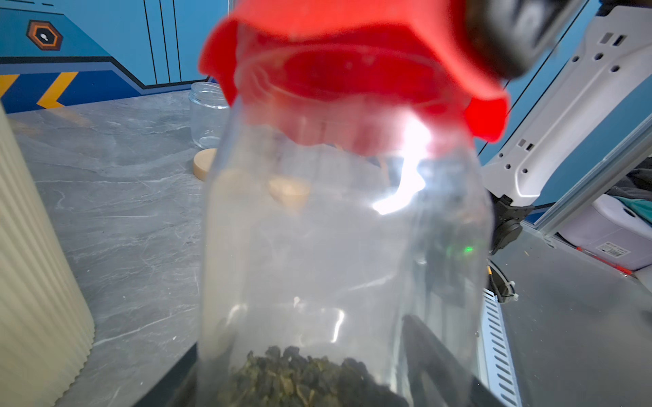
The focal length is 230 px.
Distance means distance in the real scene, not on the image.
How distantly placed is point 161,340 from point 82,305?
70 millimetres

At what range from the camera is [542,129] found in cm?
26.5

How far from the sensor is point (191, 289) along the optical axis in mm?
259

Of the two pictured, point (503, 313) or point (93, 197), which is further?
point (503, 313)

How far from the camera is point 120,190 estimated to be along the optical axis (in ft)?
1.095

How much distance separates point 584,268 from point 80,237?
3.044 ft

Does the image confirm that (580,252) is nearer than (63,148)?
No

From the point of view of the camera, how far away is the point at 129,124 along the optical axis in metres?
0.458

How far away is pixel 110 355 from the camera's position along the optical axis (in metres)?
0.200

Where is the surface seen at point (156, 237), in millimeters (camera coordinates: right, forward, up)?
(-210, 294, -45)

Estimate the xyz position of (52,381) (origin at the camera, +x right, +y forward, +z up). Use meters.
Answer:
(-0.189, 0.161, -0.121)

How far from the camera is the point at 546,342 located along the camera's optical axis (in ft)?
1.111

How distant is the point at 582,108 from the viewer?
0.240 metres

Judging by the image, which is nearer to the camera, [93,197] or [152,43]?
[93,197]

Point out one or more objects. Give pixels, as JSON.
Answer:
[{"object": "clear glass jar", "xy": [334, 247]}]

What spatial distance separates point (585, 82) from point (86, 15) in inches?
30.68

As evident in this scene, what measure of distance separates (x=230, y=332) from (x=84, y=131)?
446 mm

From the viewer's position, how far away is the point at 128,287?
0.798ft
